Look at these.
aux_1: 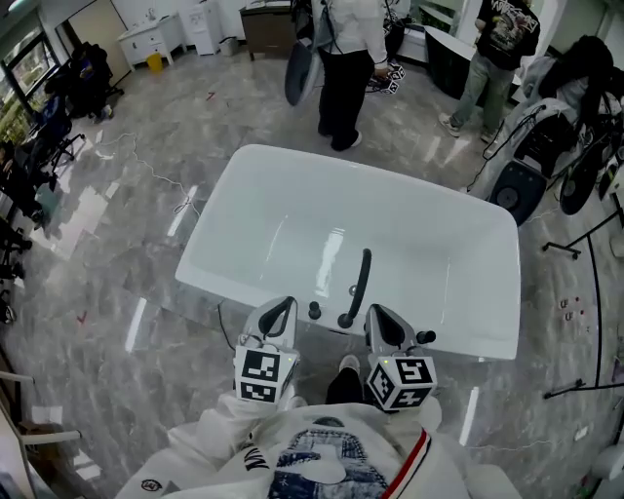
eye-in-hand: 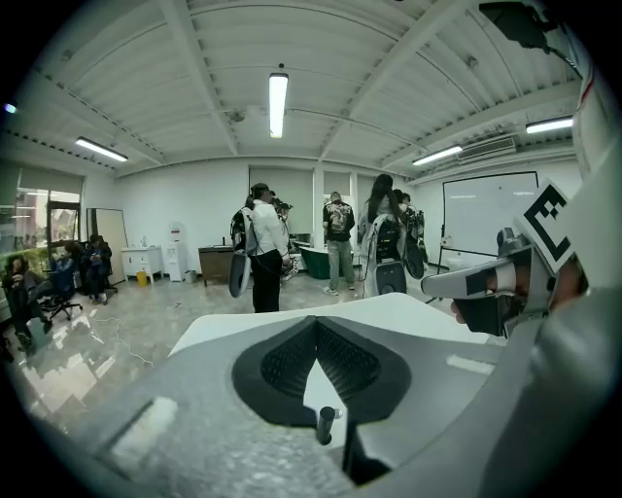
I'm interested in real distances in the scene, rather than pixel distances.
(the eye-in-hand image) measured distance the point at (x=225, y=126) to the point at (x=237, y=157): 1.10 meters
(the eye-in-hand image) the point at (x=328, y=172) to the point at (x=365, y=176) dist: 1.10 meters
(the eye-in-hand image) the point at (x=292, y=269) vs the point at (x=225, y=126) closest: The point at (x=292, y=269)
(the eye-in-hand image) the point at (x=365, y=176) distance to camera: 3.72 meters
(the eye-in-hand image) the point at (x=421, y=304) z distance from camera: 0.84 meters
